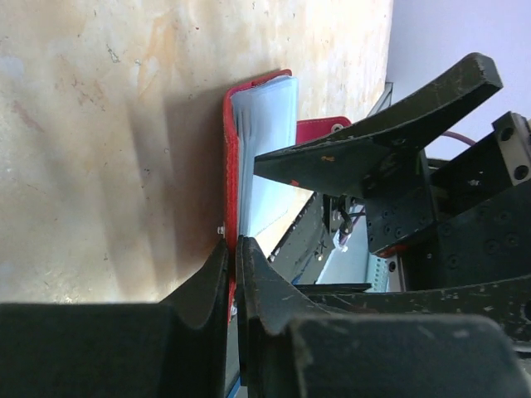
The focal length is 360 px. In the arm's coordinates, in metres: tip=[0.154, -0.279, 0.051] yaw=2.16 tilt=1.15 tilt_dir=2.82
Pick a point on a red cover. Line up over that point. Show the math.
Red cover: at (316, 128)
Where the gripper would land: (238, 245)
Offset right in the picture ≈ 0.154 m
Offset up in the picture ≈ 0.036 m
Picture right, in the arm's axes = (cos(yaw), sin(yaw)) = (cos(2.16), sin(2.16)) = (-0.556, 0.831)
Picture up, in the arm's axes = (-sin(yaw), cos(yaw)) = (-0.831, -0.556)
Move = offset right × picture right + offset up × picture up = 0.154 × (-0.556, 0.831) + 0.036 × (-0.831, -0.556) = (-0.116, 0.108) m
Target = tip + move = (0.154, -0.279) + (-0.116, 0.108) = (0.038, -0.171) m
Distance to move = √((-0.116)² + 0.108²) = 0.158 m
Lined up before the move (within 0.02 m)? 0.158 ≥ 0.02, so no
